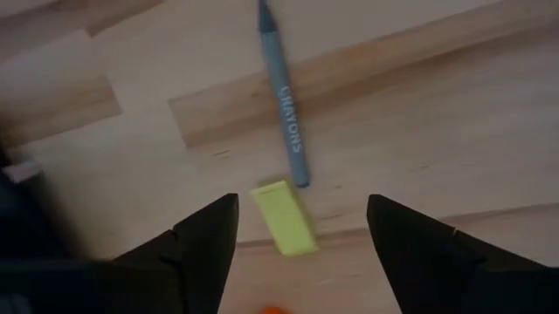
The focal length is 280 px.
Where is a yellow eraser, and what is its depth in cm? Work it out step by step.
Position in the image: (284, 215)
Endpoints: (269, 228), (303, 211)
Size in pixels = sqrt((303 - 269)^2 + (228 - 211)^2) = 38 px
Actual size ≈ 2.2 cm
Distance from the camera = focal length * actual size / size in pixels = 280 * 2.2 / 38 = 16.2 cm
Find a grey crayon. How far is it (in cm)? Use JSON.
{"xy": [272, 51], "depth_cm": 12.8}
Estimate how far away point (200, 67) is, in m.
0.139
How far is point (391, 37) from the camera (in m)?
0.119
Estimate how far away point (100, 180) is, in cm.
18.0
